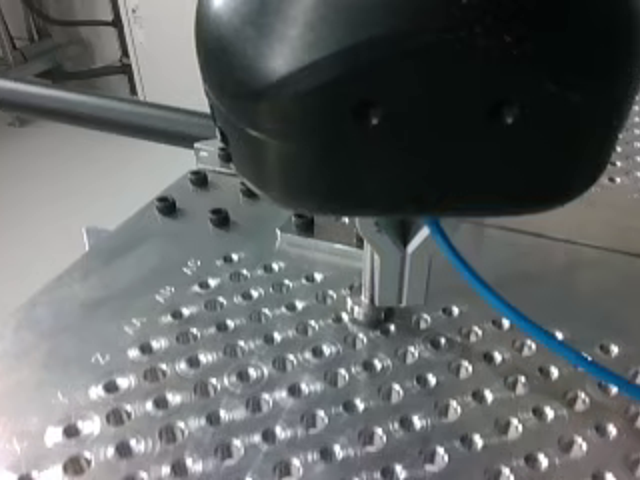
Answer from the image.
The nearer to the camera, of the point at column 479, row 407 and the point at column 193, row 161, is the point at column 479, row 407.
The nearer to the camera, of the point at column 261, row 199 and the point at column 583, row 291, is the point at column 583, row 291.
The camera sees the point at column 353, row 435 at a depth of one hundred ninety-seven millimetres.
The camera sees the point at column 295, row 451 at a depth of one hundred ninety-two millimetres.
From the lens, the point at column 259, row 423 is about two hundred one millimetres away.
